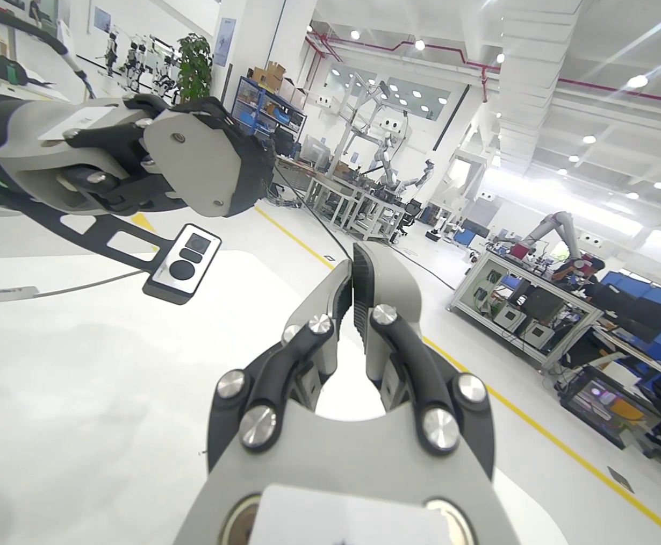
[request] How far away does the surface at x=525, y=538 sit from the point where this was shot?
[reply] Close to 15.2 in.
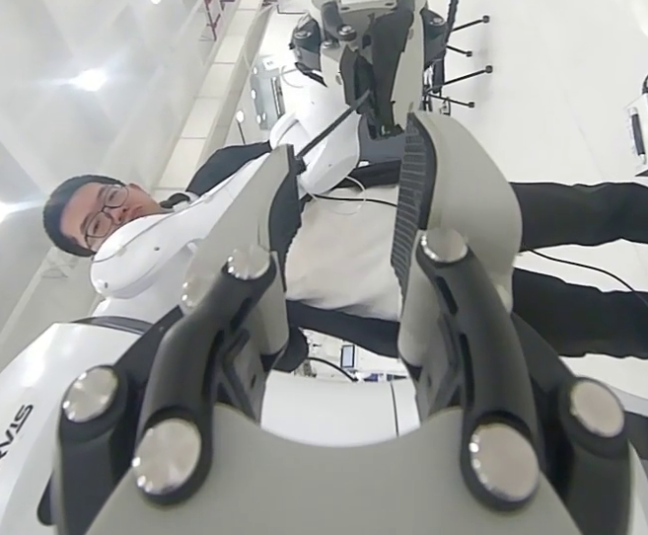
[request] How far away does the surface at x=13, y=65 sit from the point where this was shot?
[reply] Close to 134.0 in.
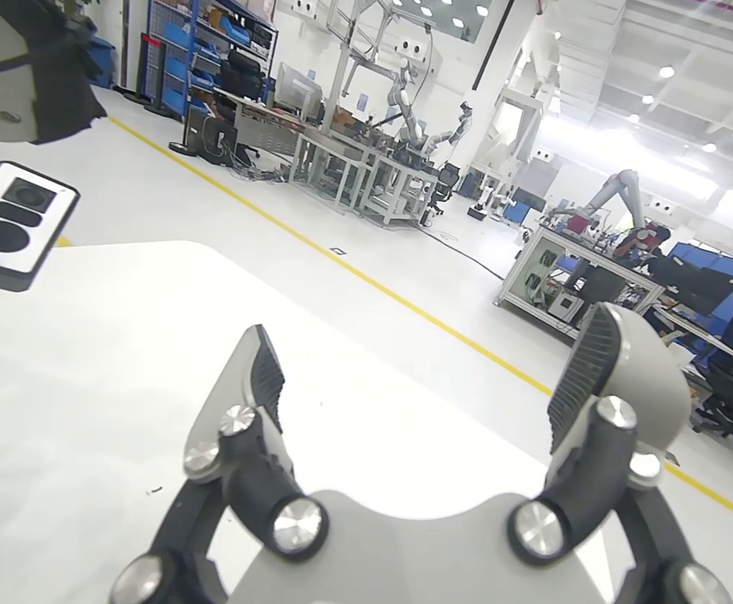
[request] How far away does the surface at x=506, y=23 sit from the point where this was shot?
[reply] Close to 188.0 in.
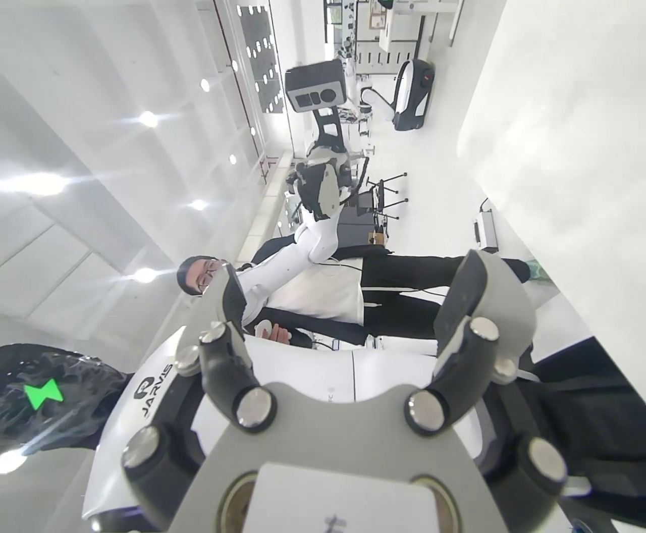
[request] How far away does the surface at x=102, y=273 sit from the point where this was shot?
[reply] Close to 120.1 in.
